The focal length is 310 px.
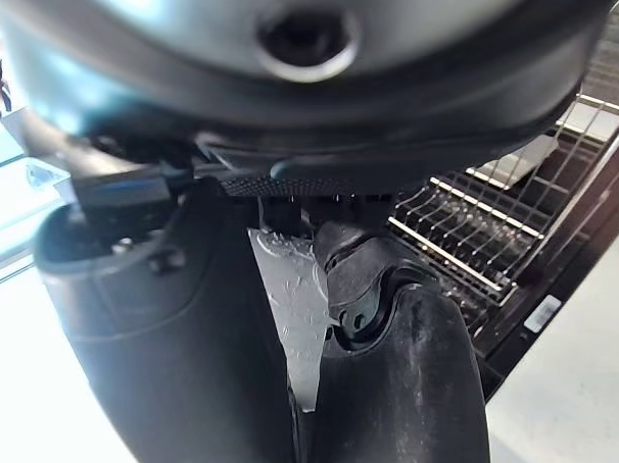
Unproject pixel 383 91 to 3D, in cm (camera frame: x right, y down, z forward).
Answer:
(1.1, -2.1, 4.8)

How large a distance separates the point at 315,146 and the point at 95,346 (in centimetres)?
4.8

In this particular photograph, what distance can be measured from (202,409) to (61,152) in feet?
0.16

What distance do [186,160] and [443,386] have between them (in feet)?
0.22

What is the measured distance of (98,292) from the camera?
0.05 m

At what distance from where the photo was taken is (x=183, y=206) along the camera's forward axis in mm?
53

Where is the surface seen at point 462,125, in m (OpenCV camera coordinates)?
(0.026, -0.018, 0.054)

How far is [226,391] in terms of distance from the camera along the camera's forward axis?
0.06 m

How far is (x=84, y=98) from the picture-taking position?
0.04m

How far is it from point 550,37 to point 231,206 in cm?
5.7

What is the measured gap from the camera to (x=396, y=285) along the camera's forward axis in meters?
0.07

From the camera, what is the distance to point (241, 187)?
0.06 meters

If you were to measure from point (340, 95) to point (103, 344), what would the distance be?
0.176ft

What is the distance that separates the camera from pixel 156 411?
5.3 centimetres

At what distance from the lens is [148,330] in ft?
0.16

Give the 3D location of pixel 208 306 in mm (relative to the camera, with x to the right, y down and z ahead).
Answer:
(-18, 13, 54)

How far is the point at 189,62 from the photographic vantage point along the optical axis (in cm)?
4.2

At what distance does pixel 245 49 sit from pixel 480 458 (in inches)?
3.31
